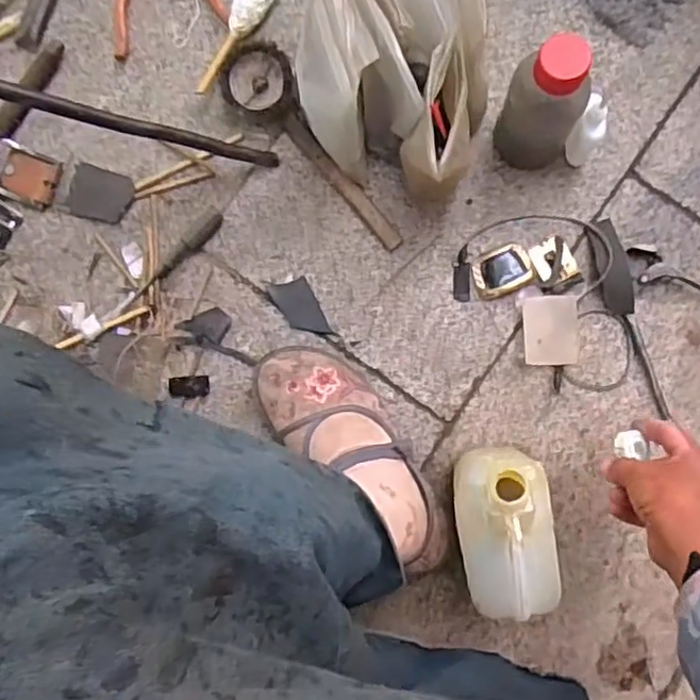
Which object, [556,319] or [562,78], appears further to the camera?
[556,319]

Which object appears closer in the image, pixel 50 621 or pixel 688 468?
pixel 50 621

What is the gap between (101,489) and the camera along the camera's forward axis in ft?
0.888

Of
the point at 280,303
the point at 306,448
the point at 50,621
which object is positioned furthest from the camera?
the point at 280,303

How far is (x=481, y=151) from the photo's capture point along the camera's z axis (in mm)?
635

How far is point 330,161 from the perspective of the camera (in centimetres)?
63.2

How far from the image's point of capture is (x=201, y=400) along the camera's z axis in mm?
644

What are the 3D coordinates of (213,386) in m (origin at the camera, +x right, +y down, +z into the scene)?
(-0.132, 0.036, 0.646)

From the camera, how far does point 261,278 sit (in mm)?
648

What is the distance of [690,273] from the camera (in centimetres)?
60.1

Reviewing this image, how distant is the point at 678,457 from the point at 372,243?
0.334 meters

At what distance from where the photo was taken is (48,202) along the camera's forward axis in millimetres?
663

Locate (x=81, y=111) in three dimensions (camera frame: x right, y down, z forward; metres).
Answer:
(-0.213, -0.191, 0.539)

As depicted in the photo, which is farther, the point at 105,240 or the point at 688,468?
the point at 105,240

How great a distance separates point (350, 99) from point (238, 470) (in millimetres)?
327

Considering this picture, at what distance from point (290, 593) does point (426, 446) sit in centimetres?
31.6

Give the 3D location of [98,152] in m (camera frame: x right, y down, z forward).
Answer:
(-0.246, -0.194, 0.662)

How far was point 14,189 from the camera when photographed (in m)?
0.659

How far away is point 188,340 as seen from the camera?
2.127 feet

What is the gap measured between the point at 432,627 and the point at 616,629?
0.560ft

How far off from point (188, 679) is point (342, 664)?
0.150 metres

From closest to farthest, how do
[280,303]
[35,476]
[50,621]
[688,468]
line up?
1. [50,621]
2. [35,476]
3. [688,468]
4. [280,303]

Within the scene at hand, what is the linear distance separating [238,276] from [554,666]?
0.477 meters
